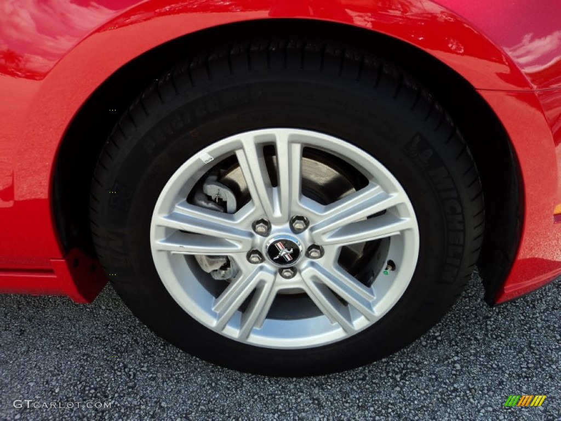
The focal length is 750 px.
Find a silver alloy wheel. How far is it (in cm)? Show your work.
Location: (278, 209)
Endpoints: (150, 238), (417, 248)
Apparent size = √((417 − 150)² + (248 − 238)²) = 267 px
Physical size ≈ 47.0 cm
Distance from the camera = focal length × physical size ÷ apparent size = 750 × 47.0 ÷ 267 = 132.0 cm
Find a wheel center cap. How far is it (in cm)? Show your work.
Location: (284, 250)
Endpoints: (266, 249), (302, 251)
Apparent size = √((302 − 266)² + (251 − 249)²) = 36 px
Physical size ≈ 6.2 cm
Distance from the camera = focal length × physical size ÷ apparent size = 750 × 6.2 ÷ 36 = 129.2 cm
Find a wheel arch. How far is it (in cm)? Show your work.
Location: (364, 39)
Endpoints: (74, 117), (509, 140)
Apparent size = √((509 − 74)² + (140 − 117)²) = 436 px
Physical size ≈ 75.4 cm
Distance from the camera = focal length × physical size ÷ apparent size = 750 × 75.4 ÷ 436 = 129.7 cm
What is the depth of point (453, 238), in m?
1.271
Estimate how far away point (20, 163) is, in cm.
122.8
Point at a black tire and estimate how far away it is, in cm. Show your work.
Location: (296, 104)
Endpoints: (96, 169), (481, 197)
Apparent size = √((481 − 96)² + (197 − 169)²) = 386 px
Physical size ≈ 63.0 cm
Distance from the camera = focal length × physical size ÷ apparent size = 750 × 63.0 ÷ 386 = 122.4 cm
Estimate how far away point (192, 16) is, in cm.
112.7
